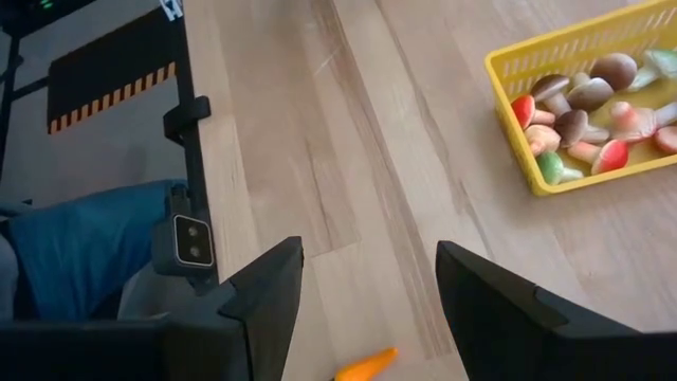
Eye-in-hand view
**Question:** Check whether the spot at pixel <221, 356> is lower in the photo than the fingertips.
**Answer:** Yes.

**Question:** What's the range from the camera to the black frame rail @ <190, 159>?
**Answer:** The camera is 364 mm from the black frame rail @ <190, 159>.

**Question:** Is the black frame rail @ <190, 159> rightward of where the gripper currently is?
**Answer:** No.

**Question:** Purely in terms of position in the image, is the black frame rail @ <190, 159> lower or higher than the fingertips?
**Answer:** The black frame rail @ <190, 159> is higher in the image.

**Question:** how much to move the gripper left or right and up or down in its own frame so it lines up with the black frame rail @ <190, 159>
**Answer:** Aligning the claw with the black frame rail @ <190, 159> in the tool frame takes 170 mm to the left and 38 mm down.

